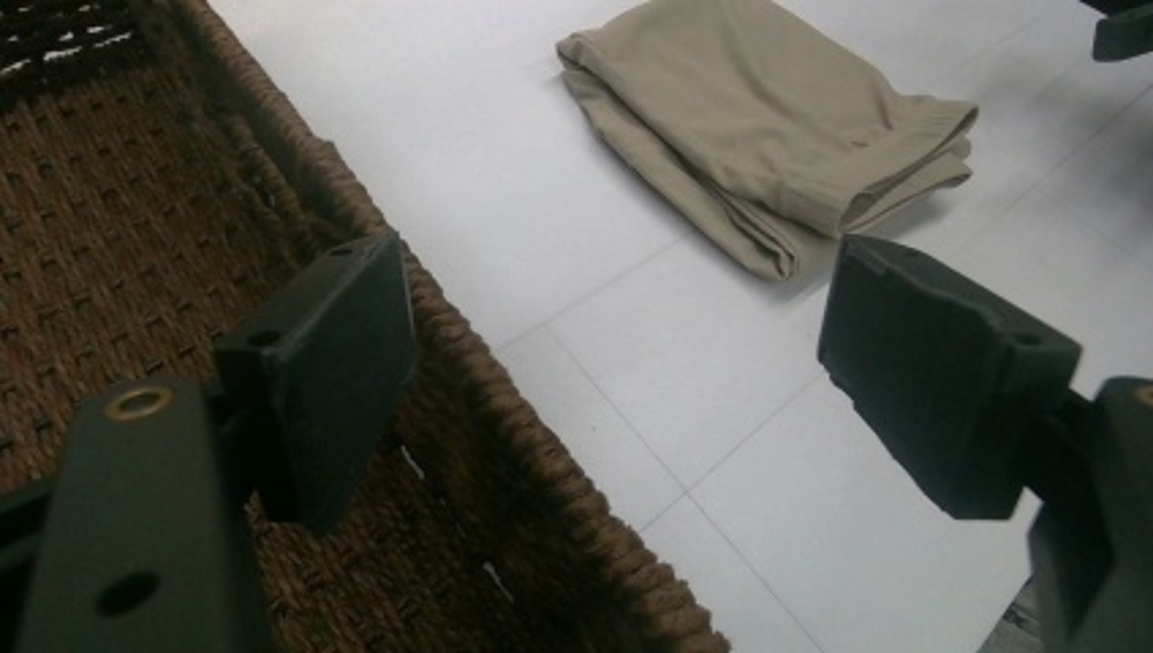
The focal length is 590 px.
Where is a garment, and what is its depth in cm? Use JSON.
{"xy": [773, 123], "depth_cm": 31.3}
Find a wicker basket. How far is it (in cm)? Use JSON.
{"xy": [121, 229], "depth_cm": 24.9}
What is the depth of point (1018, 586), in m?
0.227
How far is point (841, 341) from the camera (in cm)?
10.2
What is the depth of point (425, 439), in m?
0.173
